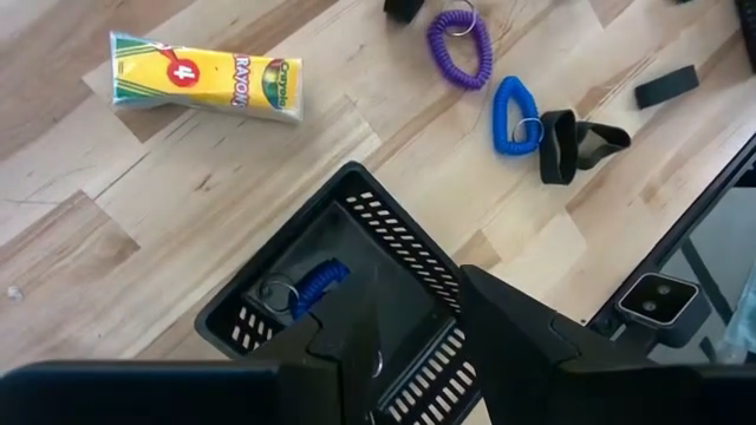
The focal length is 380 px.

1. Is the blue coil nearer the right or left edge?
Right
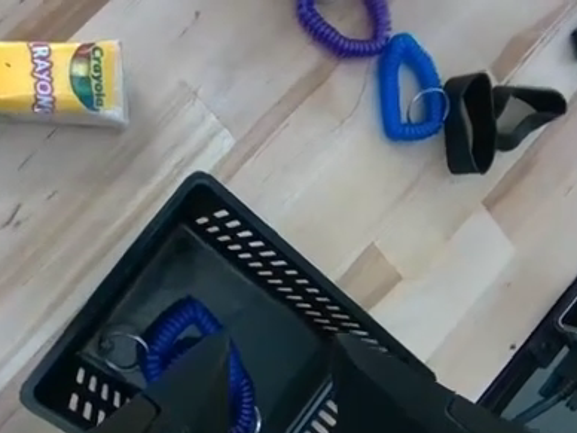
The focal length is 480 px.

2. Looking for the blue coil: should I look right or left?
Right
